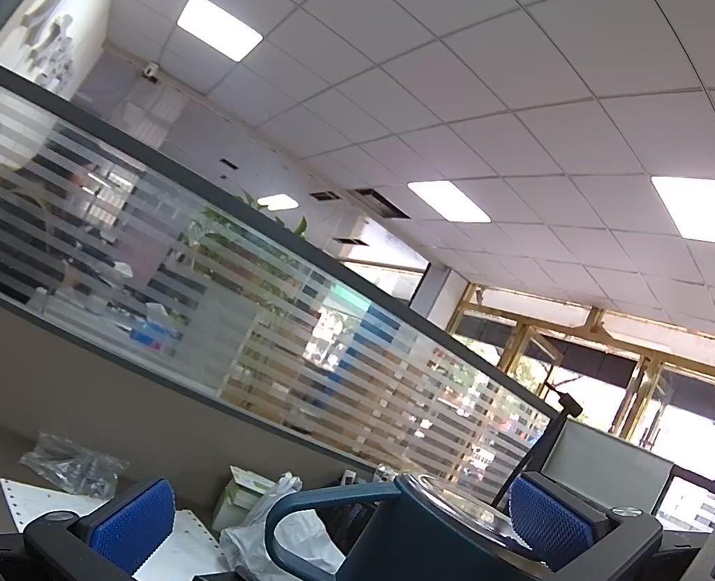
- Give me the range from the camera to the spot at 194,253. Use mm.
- 561 mm
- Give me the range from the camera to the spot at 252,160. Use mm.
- 5027 mm
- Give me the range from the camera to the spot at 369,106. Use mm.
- 3422 mm
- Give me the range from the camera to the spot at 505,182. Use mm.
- 3474 mm
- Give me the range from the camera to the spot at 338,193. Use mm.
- 5309 mm
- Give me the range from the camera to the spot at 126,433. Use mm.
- 533 mm
